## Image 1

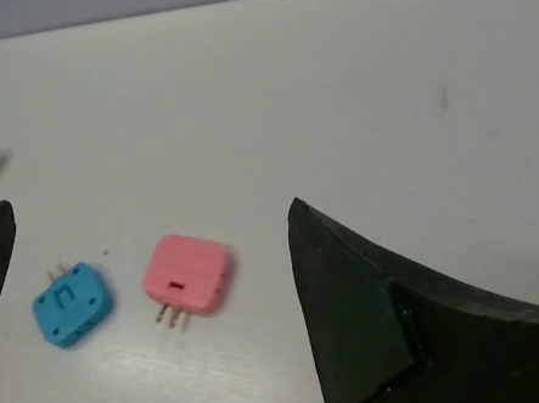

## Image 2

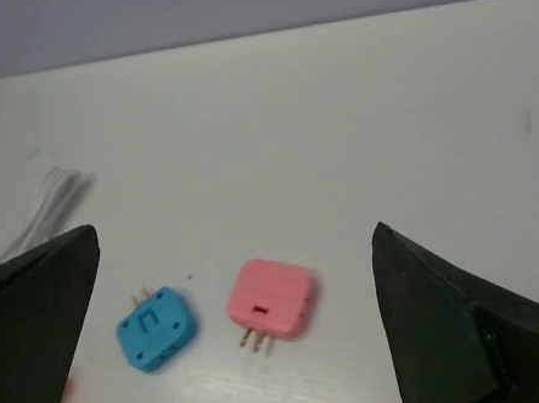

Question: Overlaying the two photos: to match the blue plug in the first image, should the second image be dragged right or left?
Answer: left

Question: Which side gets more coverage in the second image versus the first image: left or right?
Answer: left

